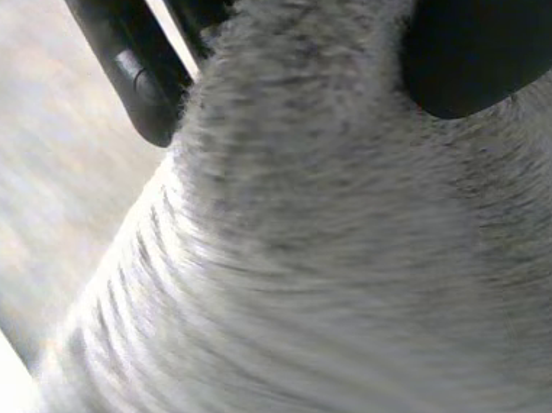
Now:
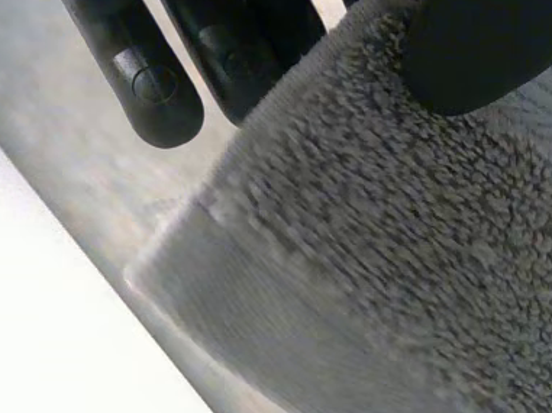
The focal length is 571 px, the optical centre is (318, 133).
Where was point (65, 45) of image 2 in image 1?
out of view
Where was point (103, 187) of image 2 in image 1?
out of view
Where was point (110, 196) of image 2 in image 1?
[3, 220]
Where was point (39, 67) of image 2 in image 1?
out of view
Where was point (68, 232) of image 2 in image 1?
out of view
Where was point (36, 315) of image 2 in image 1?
out of view
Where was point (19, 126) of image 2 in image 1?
out of view
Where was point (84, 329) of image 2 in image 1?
out of view
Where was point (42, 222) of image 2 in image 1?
out of view
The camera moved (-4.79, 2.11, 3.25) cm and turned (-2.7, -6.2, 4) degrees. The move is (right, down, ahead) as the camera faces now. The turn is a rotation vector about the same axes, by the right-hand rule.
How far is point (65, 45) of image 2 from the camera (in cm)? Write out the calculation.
Match in image 1: out of view, so can't triangulate
Depth by eye ≈ 87.3 cm
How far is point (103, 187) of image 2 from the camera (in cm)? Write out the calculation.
Match in image 1: out of view, so can't triangulate
Depth by eye ≈ 76.4 cm
